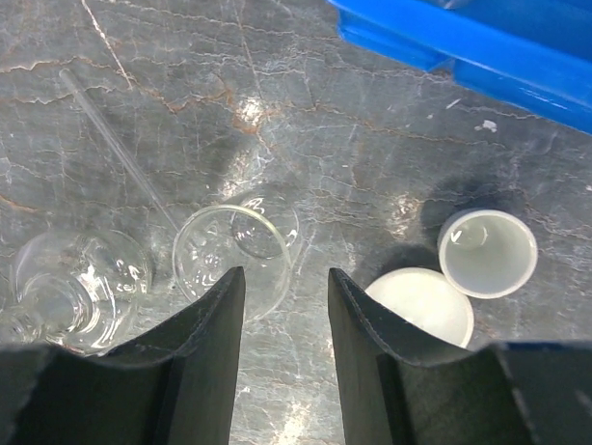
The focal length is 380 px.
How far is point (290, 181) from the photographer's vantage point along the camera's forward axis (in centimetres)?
23.0

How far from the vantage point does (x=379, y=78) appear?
20.8 cm

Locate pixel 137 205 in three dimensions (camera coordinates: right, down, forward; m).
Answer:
(-0.106, -0.012, 0.250)

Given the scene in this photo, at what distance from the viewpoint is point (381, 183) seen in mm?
222

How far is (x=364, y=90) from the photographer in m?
0.211

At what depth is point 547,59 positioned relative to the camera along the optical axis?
122 millimetres

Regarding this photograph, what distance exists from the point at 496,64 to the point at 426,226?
11.4cm

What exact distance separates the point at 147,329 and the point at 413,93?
0.780 feet

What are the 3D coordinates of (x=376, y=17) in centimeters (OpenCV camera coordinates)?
(2.7, -6.8, 12.6)

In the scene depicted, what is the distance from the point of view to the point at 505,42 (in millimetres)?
122

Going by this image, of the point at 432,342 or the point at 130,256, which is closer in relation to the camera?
the point at 432,342

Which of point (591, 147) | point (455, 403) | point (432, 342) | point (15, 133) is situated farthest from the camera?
point (15, 133)

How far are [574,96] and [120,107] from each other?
23.3 centimetres

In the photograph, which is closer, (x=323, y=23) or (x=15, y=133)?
(x=323, y=23)

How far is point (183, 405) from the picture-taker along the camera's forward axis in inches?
2.45

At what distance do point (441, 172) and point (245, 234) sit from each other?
0.406 ft

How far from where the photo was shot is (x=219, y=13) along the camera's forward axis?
0.697 feet

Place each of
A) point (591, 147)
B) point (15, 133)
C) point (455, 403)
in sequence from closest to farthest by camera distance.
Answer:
point (455, 403)
point (591, 147)
point (15, 133)

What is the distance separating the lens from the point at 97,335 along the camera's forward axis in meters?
0.271

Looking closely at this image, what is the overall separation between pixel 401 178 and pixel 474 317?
98mm

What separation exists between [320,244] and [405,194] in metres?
0.059

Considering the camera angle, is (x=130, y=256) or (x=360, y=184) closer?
(x=360, y=184)

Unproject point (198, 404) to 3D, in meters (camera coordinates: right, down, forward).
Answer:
(-0.019, 0.035, 0.072)
